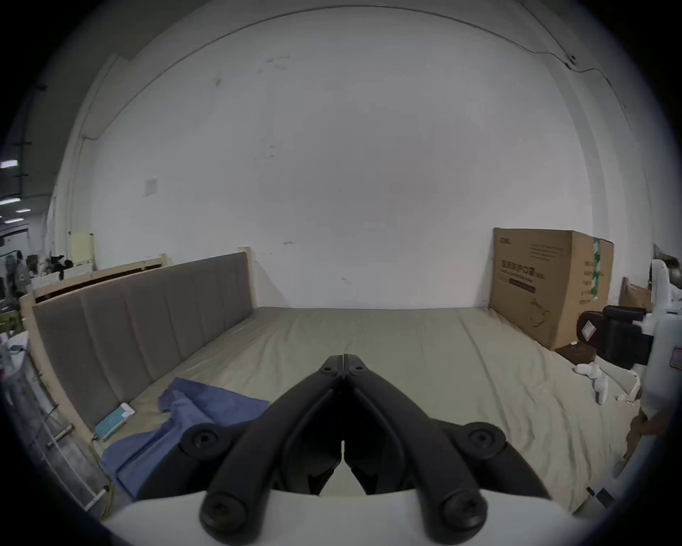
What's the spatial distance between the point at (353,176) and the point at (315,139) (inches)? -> Just about 12.8 inches.
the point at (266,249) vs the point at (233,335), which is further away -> The more distant is the point at (266,249).
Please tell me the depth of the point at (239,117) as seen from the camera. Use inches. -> It's 39.4 inches away.
